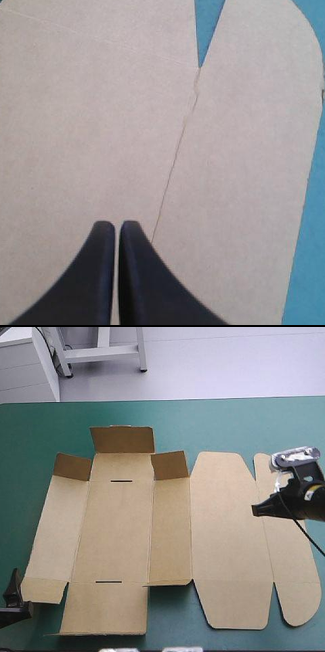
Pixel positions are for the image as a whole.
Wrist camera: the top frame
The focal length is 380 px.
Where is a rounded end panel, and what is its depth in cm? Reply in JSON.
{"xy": [260, 135], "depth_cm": 30.0}
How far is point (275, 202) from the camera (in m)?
0.286
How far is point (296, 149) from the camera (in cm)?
29.6
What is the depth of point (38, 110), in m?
0.311
